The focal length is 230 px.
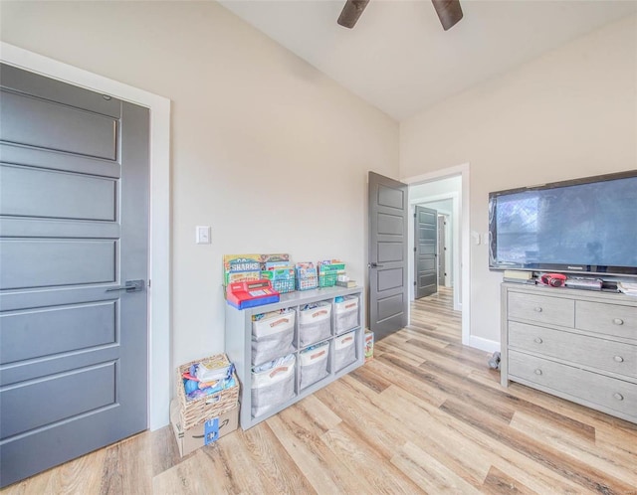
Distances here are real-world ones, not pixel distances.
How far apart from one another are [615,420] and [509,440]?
805mm

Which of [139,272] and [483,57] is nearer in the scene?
[139,272]

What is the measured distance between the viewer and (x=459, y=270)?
13.4ft

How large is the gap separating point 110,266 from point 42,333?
0.40 meters

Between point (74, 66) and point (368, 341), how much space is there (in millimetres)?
2805

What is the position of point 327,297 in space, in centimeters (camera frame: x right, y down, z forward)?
(8, 41, 183)

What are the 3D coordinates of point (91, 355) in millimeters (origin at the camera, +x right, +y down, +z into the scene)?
(-1241, 589, 1229)

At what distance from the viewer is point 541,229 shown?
185 cm

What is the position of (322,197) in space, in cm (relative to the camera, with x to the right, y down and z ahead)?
(5, -51, 230)

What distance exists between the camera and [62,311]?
115 cm

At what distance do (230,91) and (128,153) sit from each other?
2.84 ft

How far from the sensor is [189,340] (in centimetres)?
154

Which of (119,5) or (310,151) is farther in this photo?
(310,151)

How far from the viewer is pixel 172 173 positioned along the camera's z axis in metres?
1.46

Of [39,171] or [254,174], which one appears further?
[254,174]

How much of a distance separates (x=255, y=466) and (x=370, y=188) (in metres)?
2.46

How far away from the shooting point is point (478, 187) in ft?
8.07

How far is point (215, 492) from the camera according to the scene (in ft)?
3.41

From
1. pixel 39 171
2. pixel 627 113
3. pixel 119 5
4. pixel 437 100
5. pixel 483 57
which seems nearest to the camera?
pixel 39 171

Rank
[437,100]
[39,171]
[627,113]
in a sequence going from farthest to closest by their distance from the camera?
[437,100], [627,113], [39,171]

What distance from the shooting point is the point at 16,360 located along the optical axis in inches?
41.8

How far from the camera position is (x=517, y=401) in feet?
5.41

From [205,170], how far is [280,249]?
0.83m
